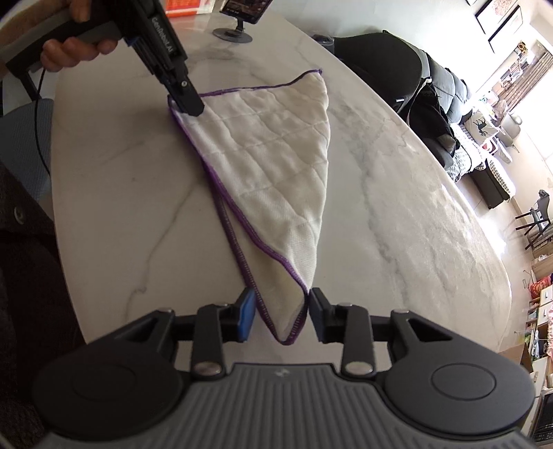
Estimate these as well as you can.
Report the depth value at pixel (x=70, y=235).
about 147 mm
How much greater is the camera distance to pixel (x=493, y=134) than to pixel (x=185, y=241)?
about 1930 mm
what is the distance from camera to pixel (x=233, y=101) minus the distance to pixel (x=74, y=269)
about 139 mm
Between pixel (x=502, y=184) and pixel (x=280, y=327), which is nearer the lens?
pixel (x=280, y=327)
